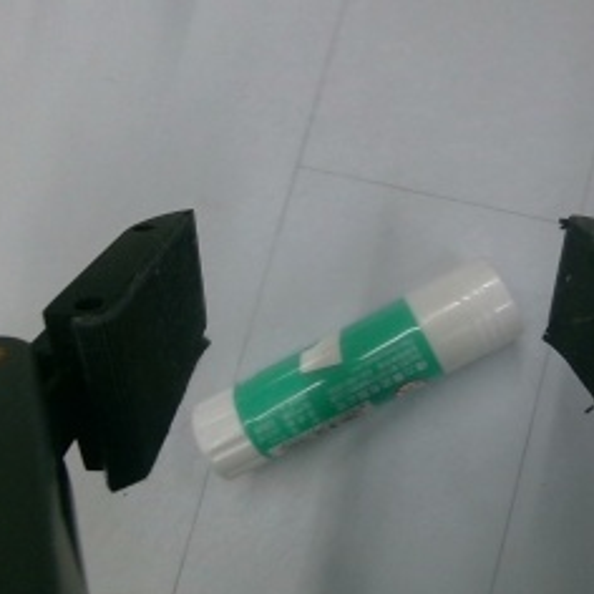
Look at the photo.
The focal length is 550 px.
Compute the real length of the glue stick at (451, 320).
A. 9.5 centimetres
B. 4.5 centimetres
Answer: A. 9.5 centimetres
